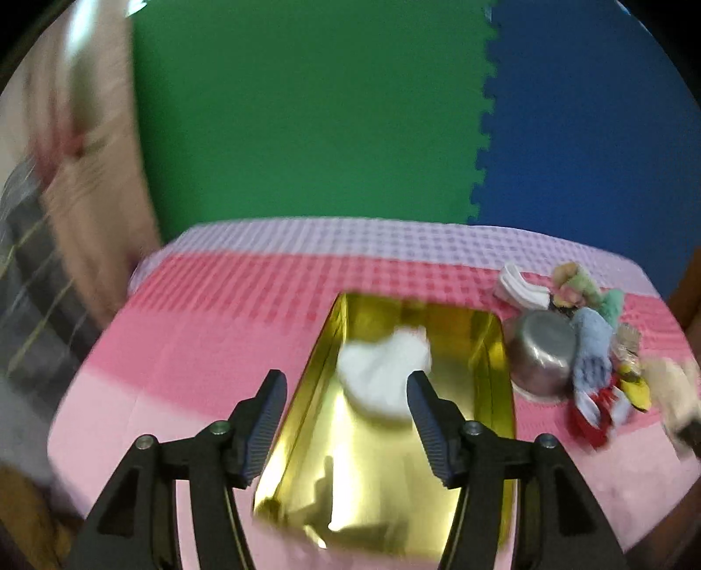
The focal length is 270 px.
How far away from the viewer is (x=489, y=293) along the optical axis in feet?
1.175

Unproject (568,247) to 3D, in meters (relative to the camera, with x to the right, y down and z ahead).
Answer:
(0.503, -0.122, 0.445)

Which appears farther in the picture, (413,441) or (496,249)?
(496,249)

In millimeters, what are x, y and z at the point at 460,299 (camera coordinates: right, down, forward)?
(160, -3, 353)

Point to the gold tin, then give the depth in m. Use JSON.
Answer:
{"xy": [394, 479], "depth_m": 0.191}

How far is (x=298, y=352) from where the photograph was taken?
30.0cm

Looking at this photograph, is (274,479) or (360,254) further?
(360,254)

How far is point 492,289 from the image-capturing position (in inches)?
14.31

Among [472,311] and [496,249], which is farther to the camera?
[496,249]

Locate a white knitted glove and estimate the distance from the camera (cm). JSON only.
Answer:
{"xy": [383, 368], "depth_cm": 23.9}

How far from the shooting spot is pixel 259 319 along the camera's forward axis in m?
0.338

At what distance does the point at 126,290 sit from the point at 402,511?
66.4 cm

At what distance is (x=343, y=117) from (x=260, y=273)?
0.314m

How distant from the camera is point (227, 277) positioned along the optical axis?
411 mm

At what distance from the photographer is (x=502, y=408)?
19.6 centimetres

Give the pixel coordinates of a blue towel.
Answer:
[591,350]

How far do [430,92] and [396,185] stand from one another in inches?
7.71

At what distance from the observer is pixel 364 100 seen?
373mm

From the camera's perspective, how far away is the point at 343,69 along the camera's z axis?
0.336m

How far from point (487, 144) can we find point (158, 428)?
65.0 centimetres

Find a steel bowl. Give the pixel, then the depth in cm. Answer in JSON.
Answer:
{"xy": [543, 355], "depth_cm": 22.5}
